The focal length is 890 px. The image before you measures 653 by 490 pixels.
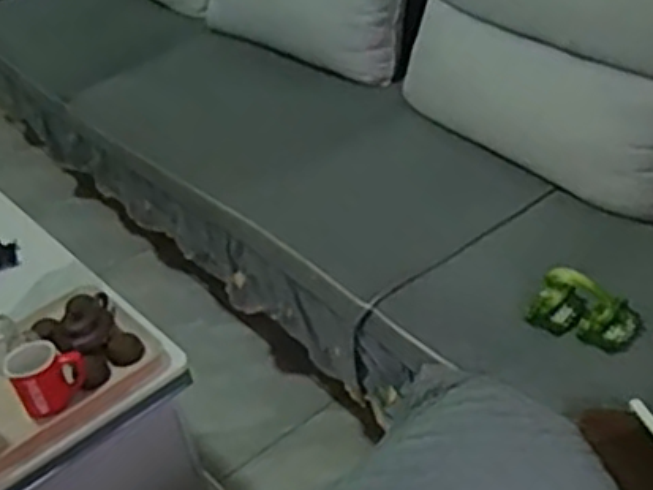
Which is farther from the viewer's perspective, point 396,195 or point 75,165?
point 75,165

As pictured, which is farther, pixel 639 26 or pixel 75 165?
pixel 75 165

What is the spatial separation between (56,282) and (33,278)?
47 mm

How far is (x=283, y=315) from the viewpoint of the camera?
74.25 inches

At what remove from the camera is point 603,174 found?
1721 millimetres

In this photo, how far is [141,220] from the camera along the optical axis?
96.82 inches

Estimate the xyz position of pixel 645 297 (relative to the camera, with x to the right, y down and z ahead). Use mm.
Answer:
(556, 92, 1543)

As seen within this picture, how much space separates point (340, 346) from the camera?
1.733 metres

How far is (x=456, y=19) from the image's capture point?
2.072 meters

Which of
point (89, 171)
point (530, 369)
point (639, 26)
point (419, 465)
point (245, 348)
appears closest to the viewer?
point (419, 465)

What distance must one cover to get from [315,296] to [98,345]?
1.490ft

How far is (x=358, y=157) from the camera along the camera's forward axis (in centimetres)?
211.5

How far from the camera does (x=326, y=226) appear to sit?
2.090m

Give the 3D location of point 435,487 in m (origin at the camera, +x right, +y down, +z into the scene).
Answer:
(0.155, 0.345, 1.263)

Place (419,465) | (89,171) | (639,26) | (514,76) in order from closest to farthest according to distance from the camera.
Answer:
1. (419,465)
2. (639,26)
3. (514,76)
4. (89,171)

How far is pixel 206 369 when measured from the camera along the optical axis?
2199 millimetres

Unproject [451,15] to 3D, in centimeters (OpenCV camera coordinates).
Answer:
(29.3, -53.9, 208.7)

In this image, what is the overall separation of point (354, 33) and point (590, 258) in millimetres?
904

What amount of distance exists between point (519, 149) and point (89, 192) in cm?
143.2

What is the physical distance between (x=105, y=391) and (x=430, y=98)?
1.113 meters

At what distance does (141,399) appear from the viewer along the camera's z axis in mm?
1407

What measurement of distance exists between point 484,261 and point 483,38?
613mm

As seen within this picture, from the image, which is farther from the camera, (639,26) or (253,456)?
(253,456)
